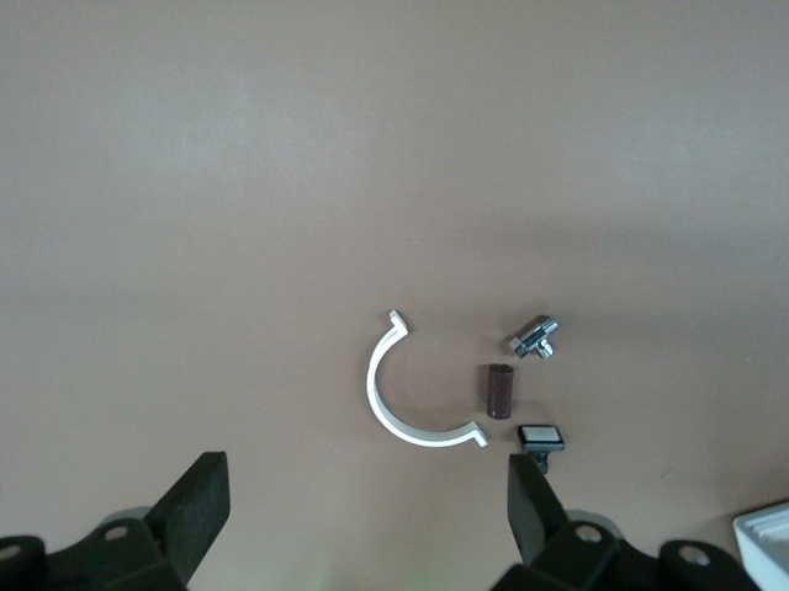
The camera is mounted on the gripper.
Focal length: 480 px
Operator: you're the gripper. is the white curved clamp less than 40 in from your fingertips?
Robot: Yes.
